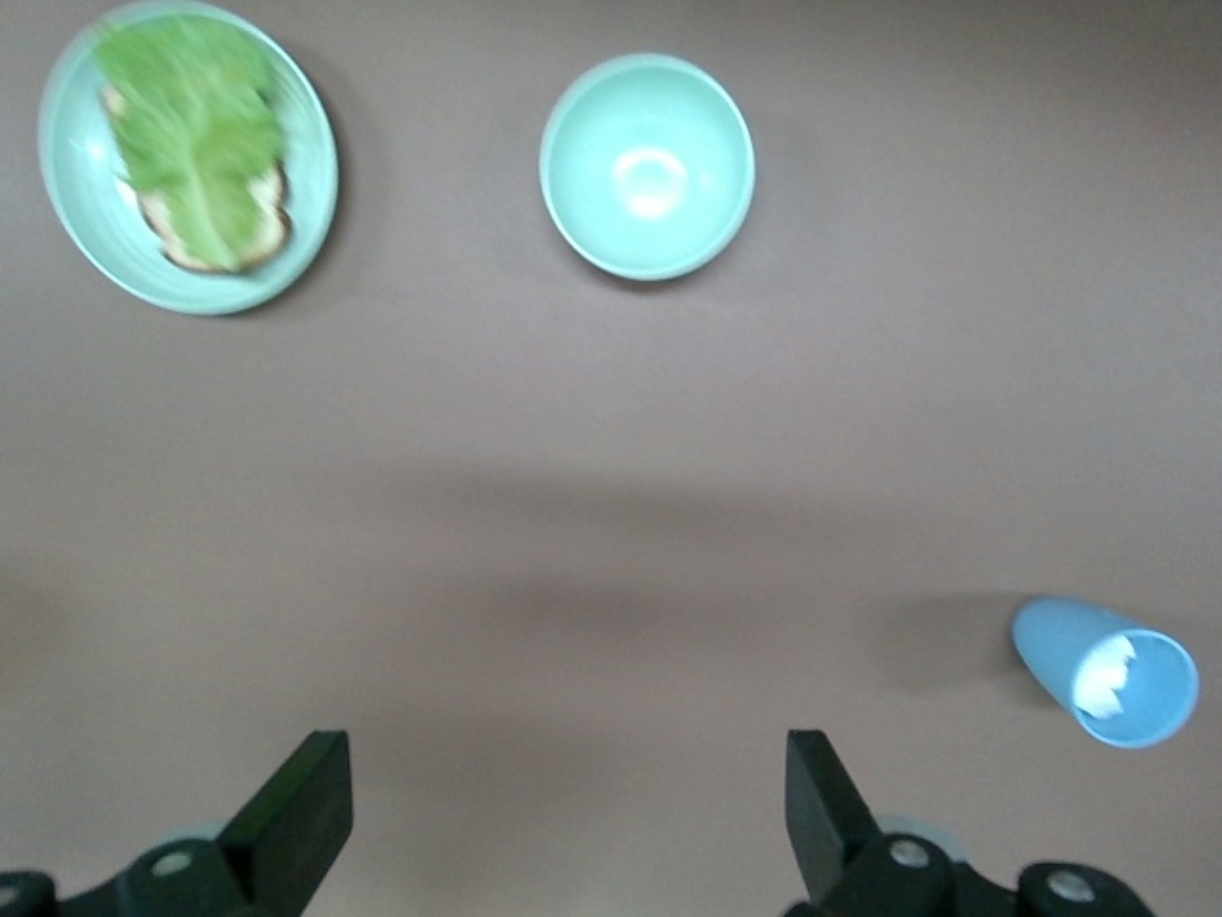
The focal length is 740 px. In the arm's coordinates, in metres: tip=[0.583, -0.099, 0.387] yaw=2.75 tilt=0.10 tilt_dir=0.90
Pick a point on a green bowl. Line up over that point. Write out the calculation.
Green bowl: pixel (646, 161)
Spot straight below the gripper: (618, 451)
Gap right in the picture ≈ 0.024 m
Gap up in the picture ≈ 0.203 m
Picture right, in the arm's axes = (cos(yaw), sin(yaw)) = (cos(2.75), sin(2.75)) = (-0.924, 0.382)
Picture up, in the arm's axes = (-sin(yaw), cos(yaw)) = (-0.382, -0.924)
Move = gap right × picture right + gap up × picture up = 0.024 × (-0.924, 0.382) + 0.203 × (-0.382, -0.924) = (-0.100, -0.178) m
New position = tip + move = (0.583, -0.099) + (-0.100, -0.178) = (0.483, -0.277) m
Length of the move = √((-0.100)² + (-0.178)²) = 0.204 m
Lined up to begin with (within 0.02 m)? 0.204 ≥ 0.02, so no
